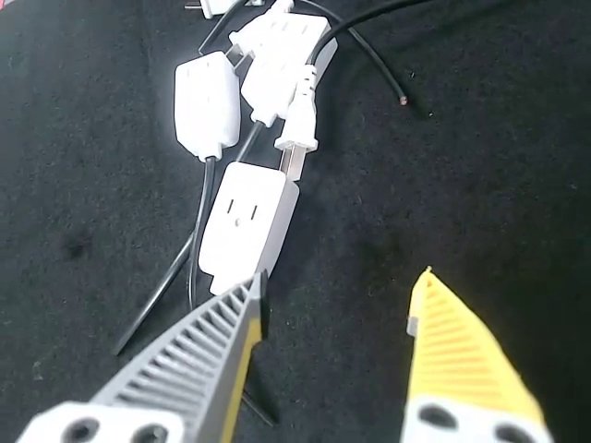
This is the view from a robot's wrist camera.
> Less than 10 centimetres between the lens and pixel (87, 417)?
Yes.
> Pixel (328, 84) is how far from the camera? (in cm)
Its depth is about 20.9 centimetres.
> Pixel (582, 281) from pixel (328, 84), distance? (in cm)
It's about 13.6 centimetres.
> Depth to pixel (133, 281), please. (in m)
The depth is 0.210 metres.
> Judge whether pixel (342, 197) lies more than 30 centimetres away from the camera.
No.
